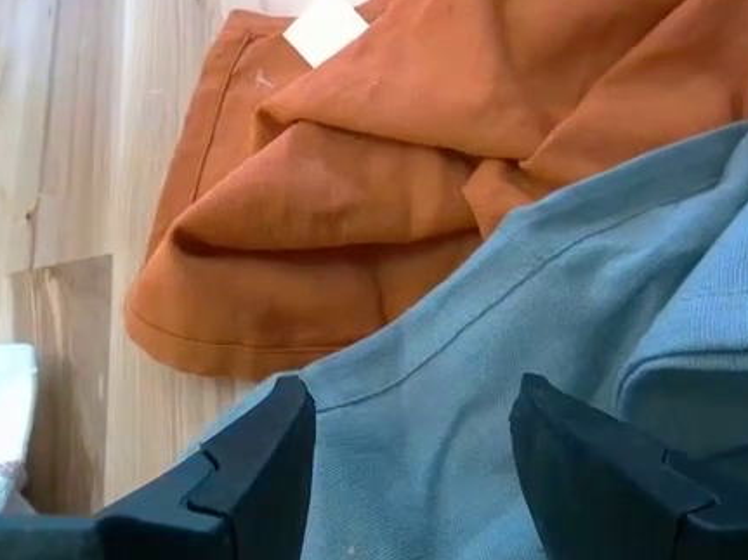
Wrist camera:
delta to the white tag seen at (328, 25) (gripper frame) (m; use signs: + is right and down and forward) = [-0.023, -0.087, 0.163]
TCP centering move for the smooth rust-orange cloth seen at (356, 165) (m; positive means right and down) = [-0.011, -0.037]
